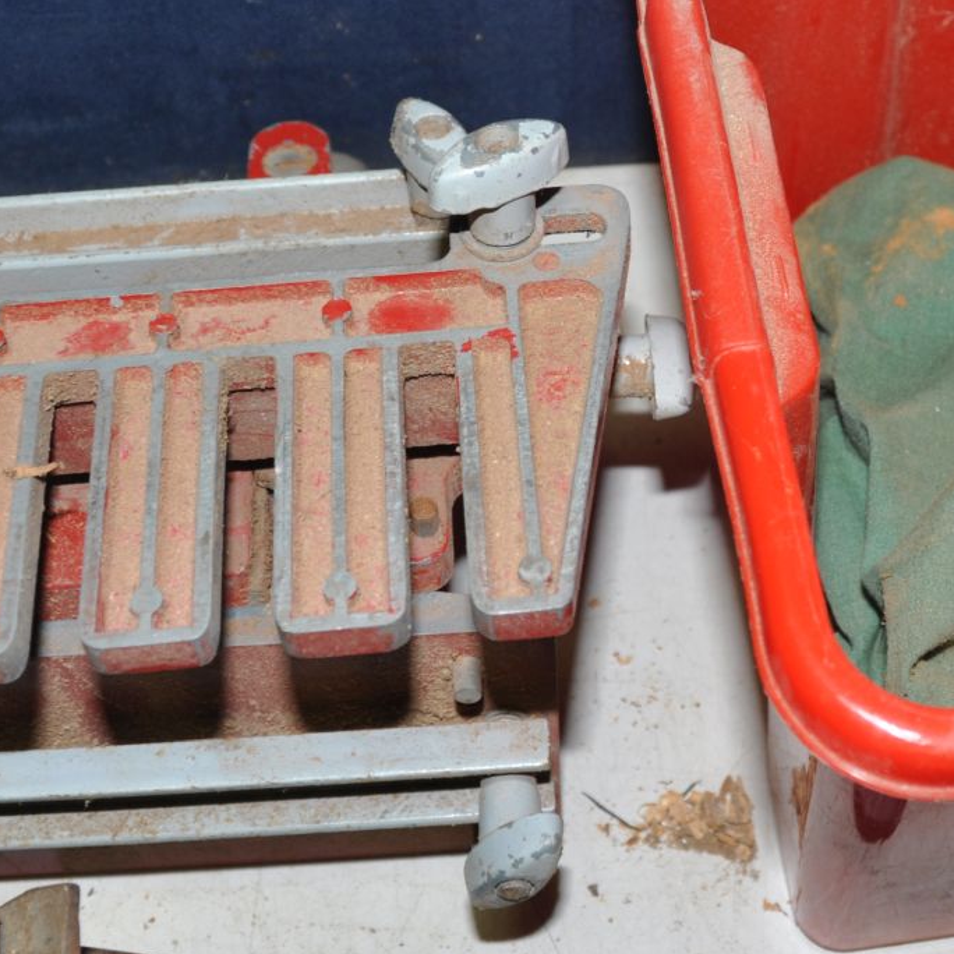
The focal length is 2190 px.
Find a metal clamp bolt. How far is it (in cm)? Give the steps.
Pixel: (477, 169)
Edge pixels: (387, 137), (543, 190)
Size in the image = sqrt((543 - 387)**2 + (190 - 137)**2) = 165 px
True size ~ 5.2 cm
Distance from the camera = focal length * true size / size in the image = 2190 * 5.2 / 165 = 69.0 cm
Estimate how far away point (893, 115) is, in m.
0.898
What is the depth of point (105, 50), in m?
0.888
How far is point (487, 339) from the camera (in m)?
0.694
